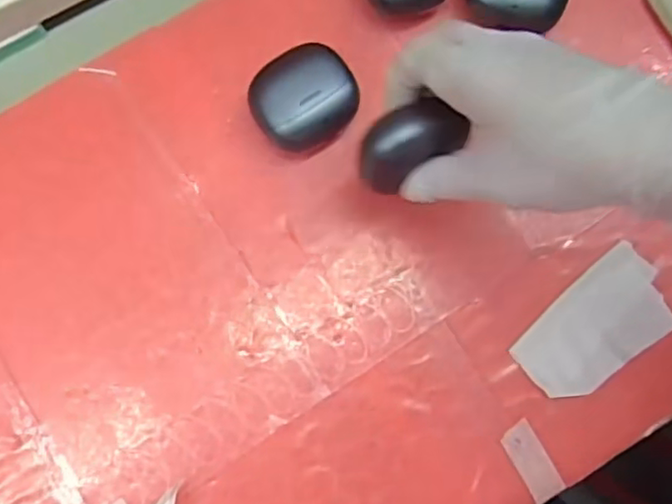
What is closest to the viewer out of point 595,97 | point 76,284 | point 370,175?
point 595,97

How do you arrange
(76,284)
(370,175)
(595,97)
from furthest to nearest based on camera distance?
(76,284)
(370,175)
(595,97)

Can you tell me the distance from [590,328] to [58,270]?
0.30m

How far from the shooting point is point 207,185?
37.3cm

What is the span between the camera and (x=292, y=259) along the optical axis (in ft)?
1.21

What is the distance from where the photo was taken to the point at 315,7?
0.39 m

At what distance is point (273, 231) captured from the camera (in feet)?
1.22

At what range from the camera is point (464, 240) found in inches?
14.75

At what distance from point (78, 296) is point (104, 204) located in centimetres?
5.4

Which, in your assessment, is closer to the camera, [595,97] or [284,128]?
[595,97]

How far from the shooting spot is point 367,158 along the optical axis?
31.4cm

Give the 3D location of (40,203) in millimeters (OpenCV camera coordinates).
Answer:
(-165, -26, 364)

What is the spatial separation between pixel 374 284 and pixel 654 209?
16.0 cm

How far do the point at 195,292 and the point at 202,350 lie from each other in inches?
1.29

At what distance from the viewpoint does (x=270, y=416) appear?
0.35 meters

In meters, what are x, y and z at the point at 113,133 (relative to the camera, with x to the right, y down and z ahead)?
(-0.126, -0.066, 0.373)

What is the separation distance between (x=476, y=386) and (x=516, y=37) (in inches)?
7.36

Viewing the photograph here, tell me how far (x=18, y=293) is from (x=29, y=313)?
0.041ft

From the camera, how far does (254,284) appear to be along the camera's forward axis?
363 mm

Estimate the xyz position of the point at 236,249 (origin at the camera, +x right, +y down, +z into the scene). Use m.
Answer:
(-0.057, 0.000, 0.366)

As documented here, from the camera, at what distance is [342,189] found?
37.9 centimetres
